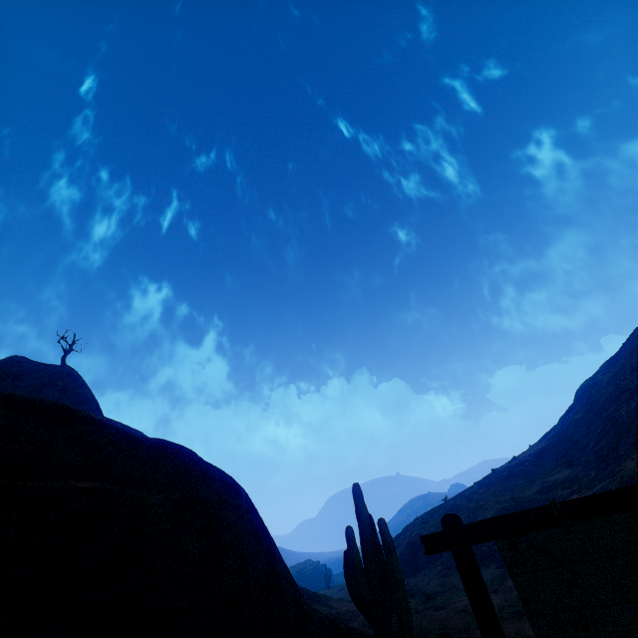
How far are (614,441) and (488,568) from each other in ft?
39.4

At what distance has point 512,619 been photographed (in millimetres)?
9742

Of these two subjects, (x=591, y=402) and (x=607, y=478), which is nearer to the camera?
(x=607, y=478)

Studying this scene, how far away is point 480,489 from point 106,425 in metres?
38.3

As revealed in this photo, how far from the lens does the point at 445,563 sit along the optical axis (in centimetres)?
2452

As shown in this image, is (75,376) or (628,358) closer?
(75,376)

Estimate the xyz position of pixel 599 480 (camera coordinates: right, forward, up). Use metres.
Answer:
(17.50, 19.89, -10.10)

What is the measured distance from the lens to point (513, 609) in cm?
1057

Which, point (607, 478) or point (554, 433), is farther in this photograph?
point (554, 433)

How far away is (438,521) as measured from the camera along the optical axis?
34406 mm

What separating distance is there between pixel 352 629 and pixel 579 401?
142 ft

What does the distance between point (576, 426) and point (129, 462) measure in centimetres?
3973

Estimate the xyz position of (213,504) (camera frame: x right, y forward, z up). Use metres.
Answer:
(-2.32, 7.02, -4.09)

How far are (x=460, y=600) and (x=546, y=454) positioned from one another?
25.5 metres

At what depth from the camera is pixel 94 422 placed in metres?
8.62

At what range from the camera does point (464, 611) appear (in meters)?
12.4

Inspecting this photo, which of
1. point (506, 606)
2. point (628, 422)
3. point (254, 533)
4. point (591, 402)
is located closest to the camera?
point (254, 533)

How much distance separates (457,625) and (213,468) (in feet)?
32.2

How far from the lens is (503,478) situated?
1369 inches

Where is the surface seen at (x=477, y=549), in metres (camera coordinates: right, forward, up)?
(11.39, 23.00, -16.64)

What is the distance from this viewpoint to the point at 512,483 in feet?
107

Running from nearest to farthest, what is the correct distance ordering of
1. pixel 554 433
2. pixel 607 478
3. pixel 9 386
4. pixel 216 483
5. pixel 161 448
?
pixel 216 483
pixel 161 448
pixel 607 478
pixel 9 386
pixel 554 433

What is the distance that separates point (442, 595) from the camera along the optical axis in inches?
696
